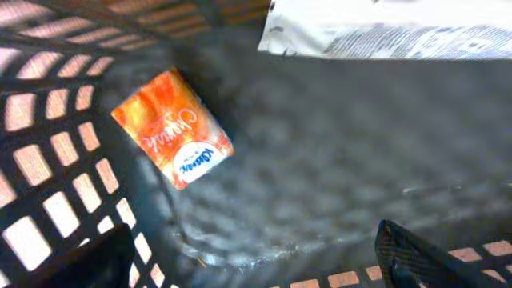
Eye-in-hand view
Q1. Lateral offset direction of the orange tissue pack relative to the TCP: left or right?
A1. left

Q2. If the hand keeps moving straight where it points, how far until the fingertips are level with the orange tissue pack? Give it in inches.
A2. 3.6 inches

